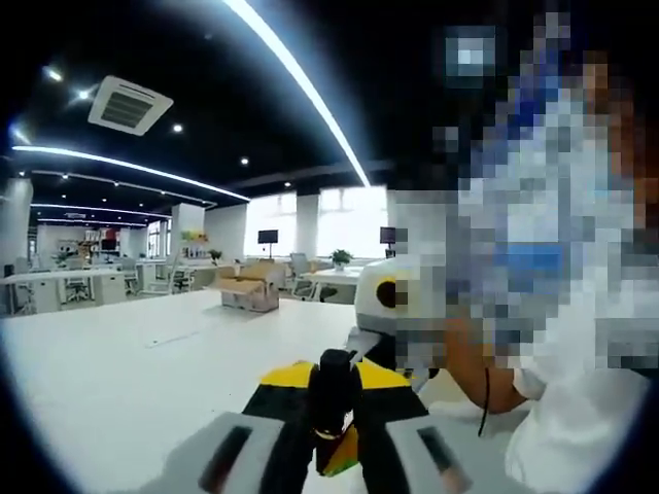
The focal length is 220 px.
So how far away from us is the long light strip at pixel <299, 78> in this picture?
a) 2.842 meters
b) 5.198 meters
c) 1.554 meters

c

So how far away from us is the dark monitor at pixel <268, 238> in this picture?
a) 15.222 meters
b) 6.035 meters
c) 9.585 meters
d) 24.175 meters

b

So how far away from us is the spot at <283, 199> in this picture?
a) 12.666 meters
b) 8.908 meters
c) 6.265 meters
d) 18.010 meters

c

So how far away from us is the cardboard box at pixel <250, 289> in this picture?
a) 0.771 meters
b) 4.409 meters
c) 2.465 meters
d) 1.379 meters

a

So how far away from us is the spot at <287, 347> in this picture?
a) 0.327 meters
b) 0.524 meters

b

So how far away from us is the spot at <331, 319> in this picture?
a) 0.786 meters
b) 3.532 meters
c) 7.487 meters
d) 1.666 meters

a

